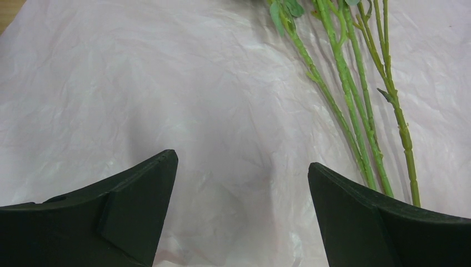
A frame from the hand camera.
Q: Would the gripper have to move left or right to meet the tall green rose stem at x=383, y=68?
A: Right.
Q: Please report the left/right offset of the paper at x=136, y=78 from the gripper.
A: Left 3.2 inches.
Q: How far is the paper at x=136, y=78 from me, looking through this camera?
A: 7.4 inches.
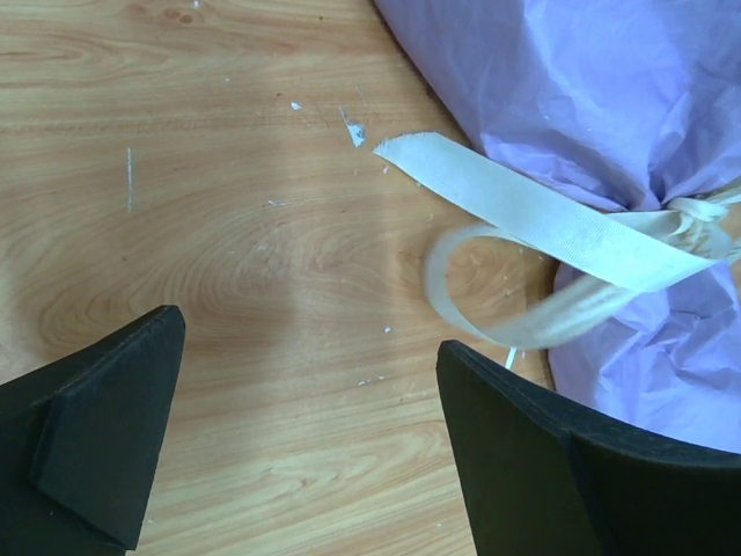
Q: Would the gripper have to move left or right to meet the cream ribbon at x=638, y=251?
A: Right.
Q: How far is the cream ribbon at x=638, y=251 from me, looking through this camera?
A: 8.4 inches.
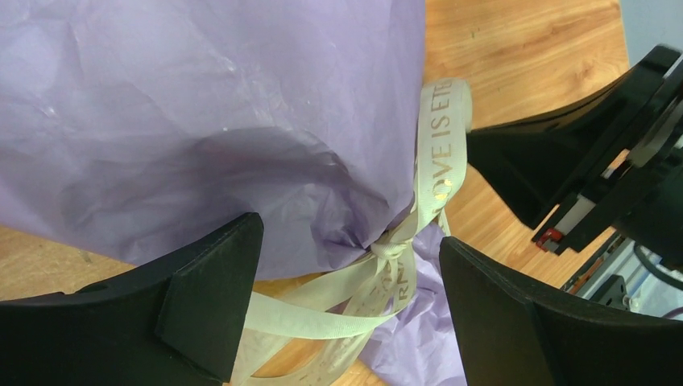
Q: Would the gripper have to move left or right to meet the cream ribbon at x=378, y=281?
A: Right.
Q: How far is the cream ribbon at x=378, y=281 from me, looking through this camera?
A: 7.2 inches.
